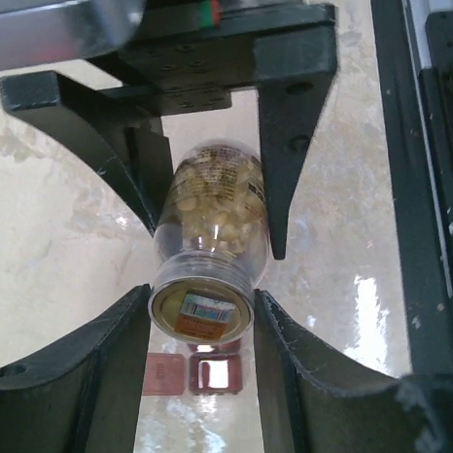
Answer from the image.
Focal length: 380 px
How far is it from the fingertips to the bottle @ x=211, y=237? ~2.4 centimetres.
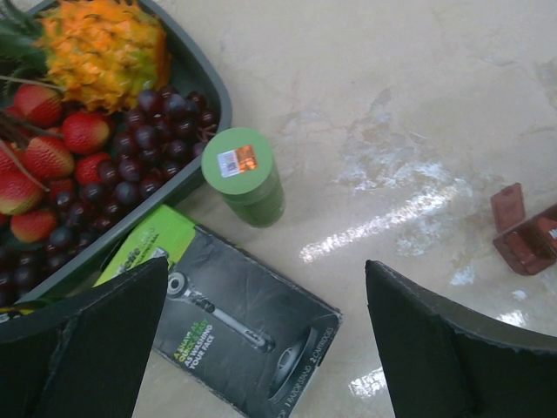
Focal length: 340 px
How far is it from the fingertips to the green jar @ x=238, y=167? ~9.8 centimetres.
